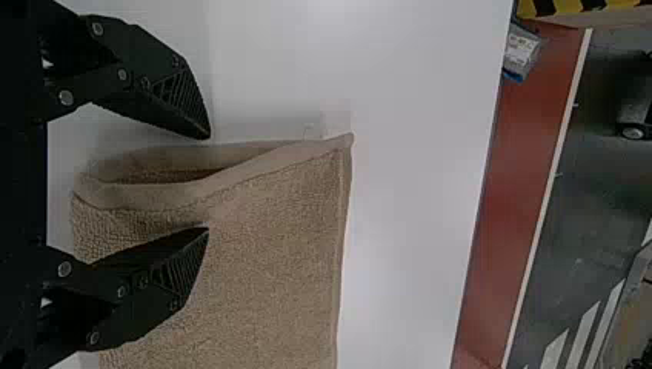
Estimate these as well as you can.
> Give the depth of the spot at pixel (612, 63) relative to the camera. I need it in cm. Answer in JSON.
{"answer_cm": 257.3}
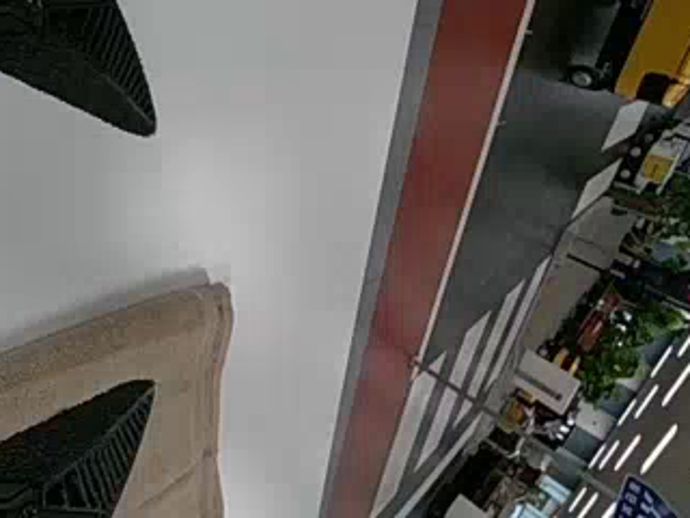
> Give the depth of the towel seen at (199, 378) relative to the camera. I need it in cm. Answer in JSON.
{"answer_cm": 40.3}
